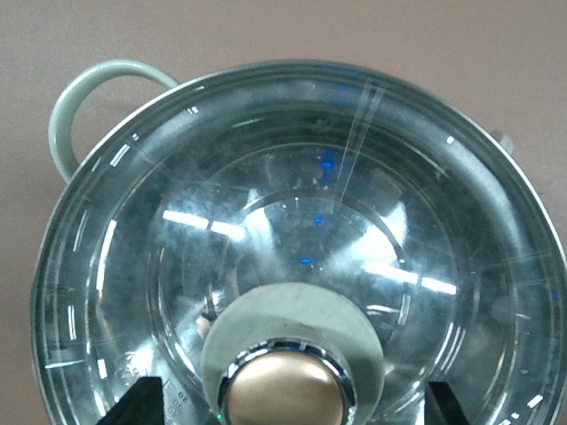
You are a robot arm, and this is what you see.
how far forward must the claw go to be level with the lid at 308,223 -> Roughly 6.1 cm ahead of the tips.
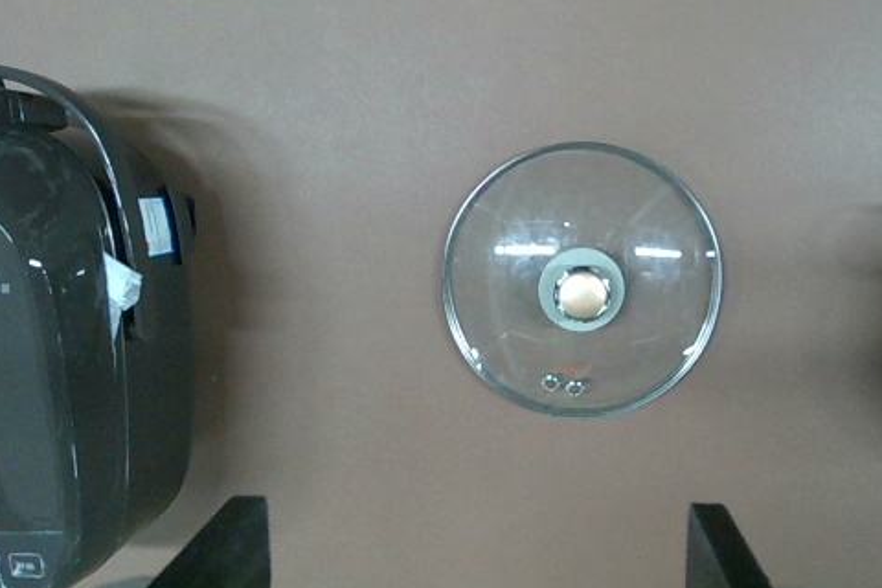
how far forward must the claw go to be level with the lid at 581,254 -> Roughly 43.1 cm ahead of the tips.
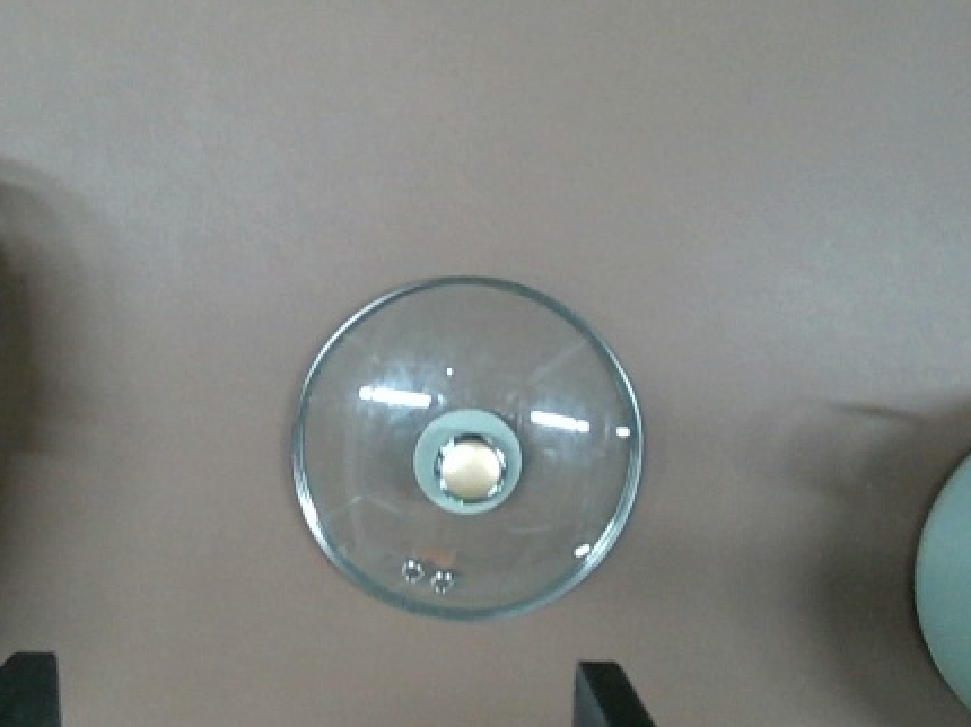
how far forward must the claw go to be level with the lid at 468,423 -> Roughly 41.1 cm ahead of the tips.
